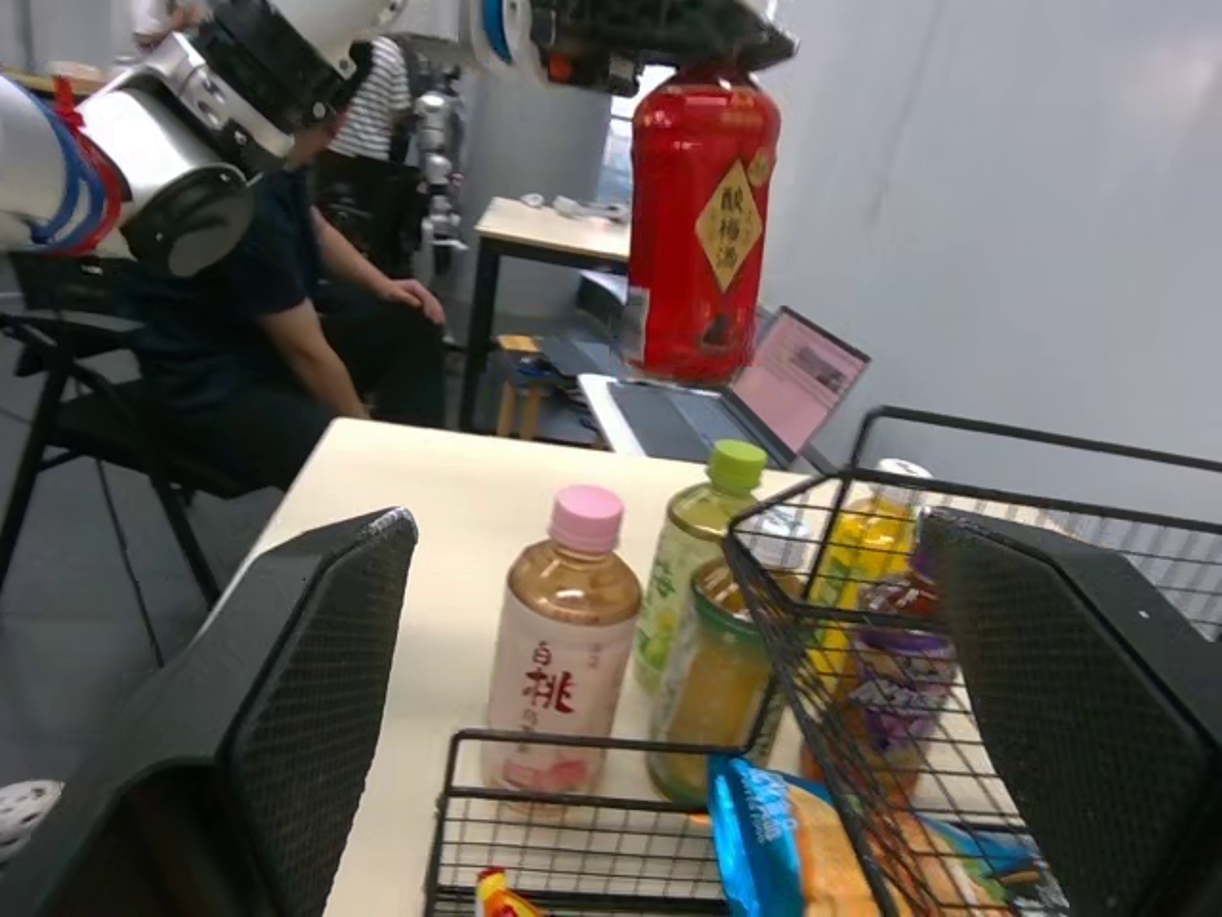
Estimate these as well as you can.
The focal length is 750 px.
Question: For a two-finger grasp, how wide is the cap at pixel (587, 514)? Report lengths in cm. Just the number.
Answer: 2.9

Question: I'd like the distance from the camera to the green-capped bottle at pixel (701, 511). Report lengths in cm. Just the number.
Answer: 40.5

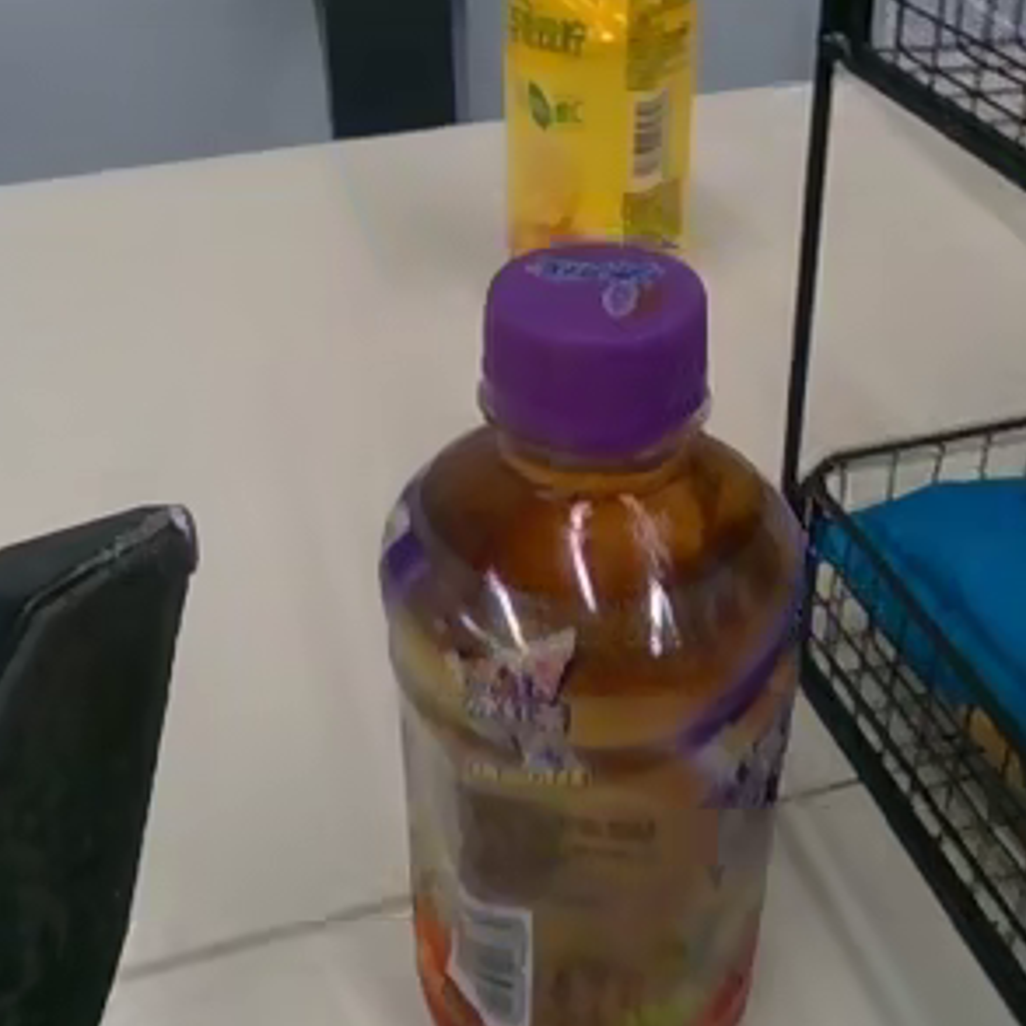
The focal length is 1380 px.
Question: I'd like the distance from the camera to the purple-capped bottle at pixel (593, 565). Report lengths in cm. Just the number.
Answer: 18.1

